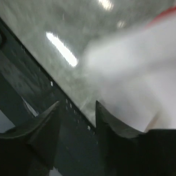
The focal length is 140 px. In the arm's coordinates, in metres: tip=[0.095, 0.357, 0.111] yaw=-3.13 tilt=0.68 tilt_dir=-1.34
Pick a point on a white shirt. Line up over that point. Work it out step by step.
White shirt: pixel (146, 73)
Where the gripper would land: (91, 85)
Error right in the image ≈ 0.088 m
Error up in the image ≈ 0.021 m
Image right, in the arm's axes = (cos(yaw), sin(yaw)) = (cos(-3.13), sin(-3.13)) = (-1.000, -0.012)
Image up, in the arm's axes = (-sin(yaw), cos(yaw)) = (0.012, -1.000)
Move = error right × image right + error up × image up = 0.088 × (-1.000, -0.012) + 0.021 × (0.012, -1.000) = (-0.088, -0.022) m
New position = tip + move = (0.095, 0.357) + (-0.088, -0.022) = (0.007, 0.335) m
Distance to move = √((-0.088)² + (-0.022)²) = 0.091 m
Already lined up (within 0.02 m)? 0.091 ≥ 0.02, so no
